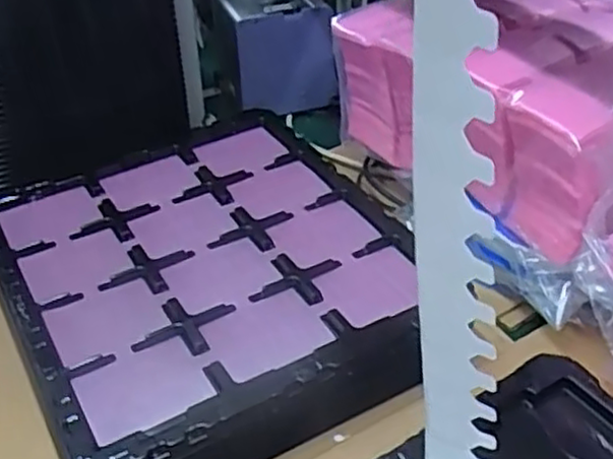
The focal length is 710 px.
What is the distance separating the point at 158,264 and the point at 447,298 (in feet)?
1.415

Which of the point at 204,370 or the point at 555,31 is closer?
the point at 204,370

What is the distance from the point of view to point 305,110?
936 mm

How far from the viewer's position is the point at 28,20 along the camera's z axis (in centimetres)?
78.1

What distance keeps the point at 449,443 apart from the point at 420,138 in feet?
0.502

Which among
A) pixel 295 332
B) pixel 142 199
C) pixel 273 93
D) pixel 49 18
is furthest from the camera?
pixel 273 93

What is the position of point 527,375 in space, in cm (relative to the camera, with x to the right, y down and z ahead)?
(15.7, 10.4, 50.8)

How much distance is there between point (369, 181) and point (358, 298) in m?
0.266

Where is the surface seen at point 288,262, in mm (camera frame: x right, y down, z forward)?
(-16, 29, 618)

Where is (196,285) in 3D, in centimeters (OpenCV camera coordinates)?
(-9.5, 4.9, 60.8)

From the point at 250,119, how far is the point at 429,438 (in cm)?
54.1

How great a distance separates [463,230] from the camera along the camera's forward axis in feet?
0.700

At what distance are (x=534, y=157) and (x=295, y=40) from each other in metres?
0.425

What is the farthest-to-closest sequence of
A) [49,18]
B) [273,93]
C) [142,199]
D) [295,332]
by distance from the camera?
[273,93]
[49,18]
[142,199]
[295,332]

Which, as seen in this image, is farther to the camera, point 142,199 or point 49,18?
point 49,18

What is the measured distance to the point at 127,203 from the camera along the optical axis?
2.270ft

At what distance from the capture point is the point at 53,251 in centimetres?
64.5

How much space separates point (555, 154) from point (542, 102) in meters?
0.046

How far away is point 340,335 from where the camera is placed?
1.813 feet

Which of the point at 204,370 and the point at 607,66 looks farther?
the point at 607,66

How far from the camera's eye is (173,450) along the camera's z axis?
47.8cm

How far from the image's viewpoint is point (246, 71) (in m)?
0.908

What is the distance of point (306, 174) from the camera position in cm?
72.3
